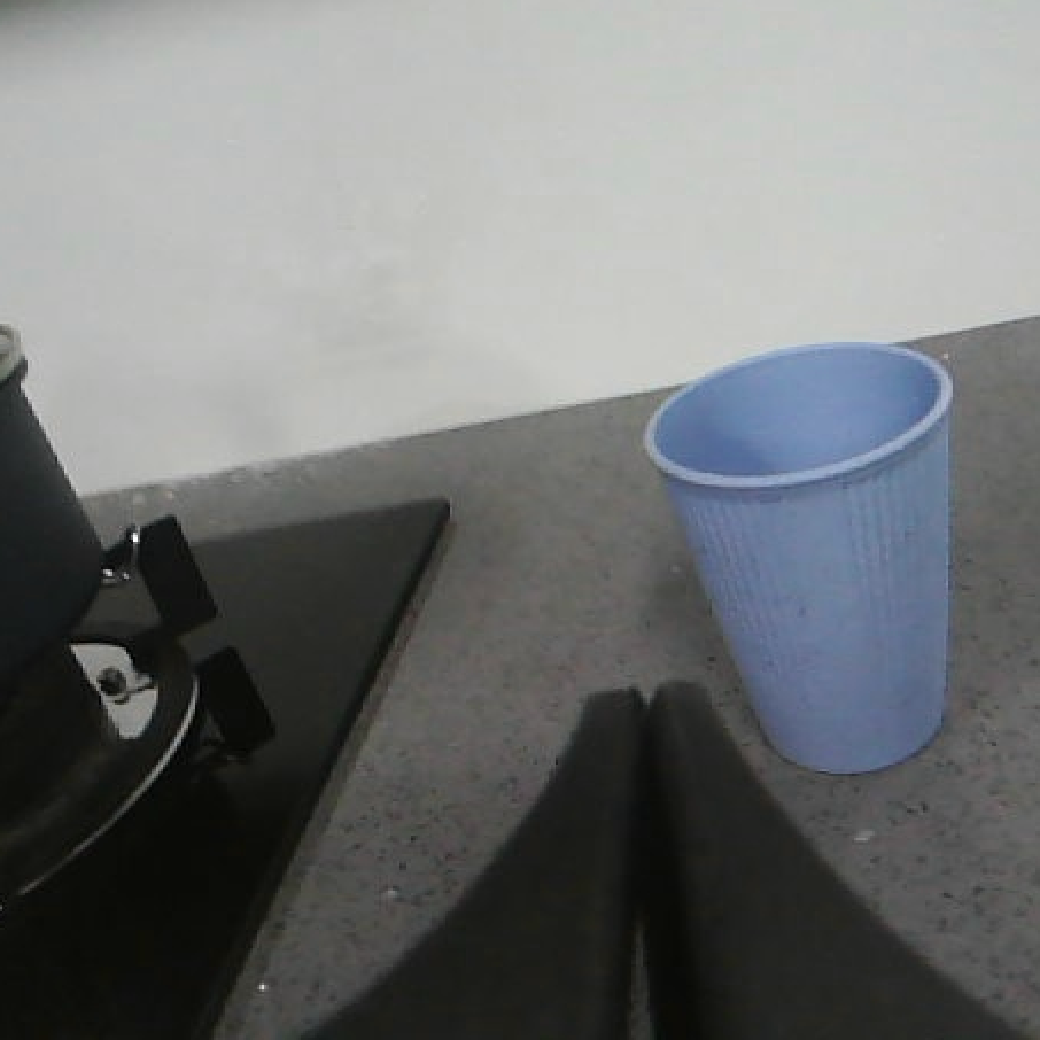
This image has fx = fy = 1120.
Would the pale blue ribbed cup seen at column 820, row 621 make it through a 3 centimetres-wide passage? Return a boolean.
False
